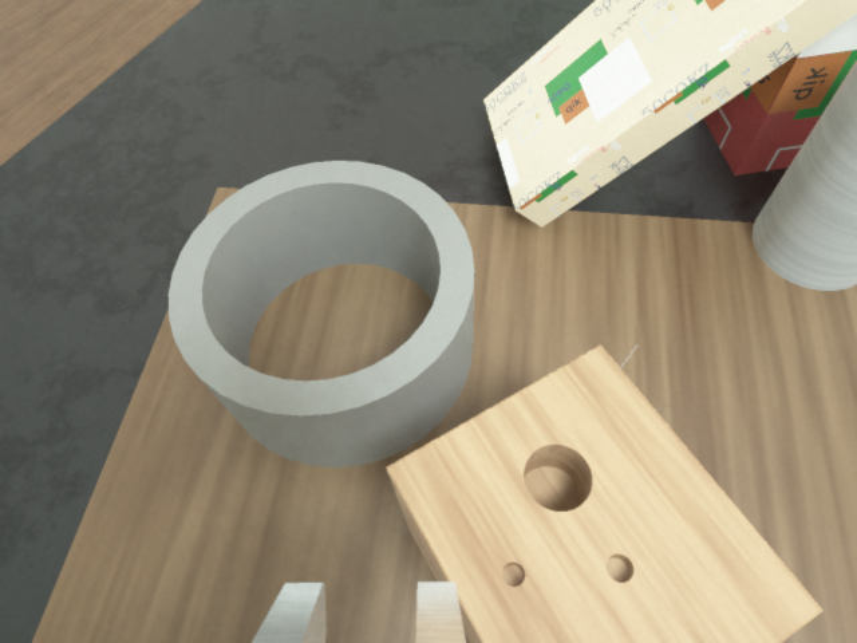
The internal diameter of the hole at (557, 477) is 15 millimeters.
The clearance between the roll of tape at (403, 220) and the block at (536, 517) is 24 millimeters.
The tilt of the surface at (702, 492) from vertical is 90 degrees.
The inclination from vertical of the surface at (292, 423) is 0 degrees.
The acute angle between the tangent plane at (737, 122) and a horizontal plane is 90 degrees.
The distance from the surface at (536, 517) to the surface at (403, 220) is 119 millimeters.
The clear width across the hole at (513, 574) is 5 millimeters.
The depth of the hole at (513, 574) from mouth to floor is 4 millimeters.
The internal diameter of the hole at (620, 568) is 6 millimeters.
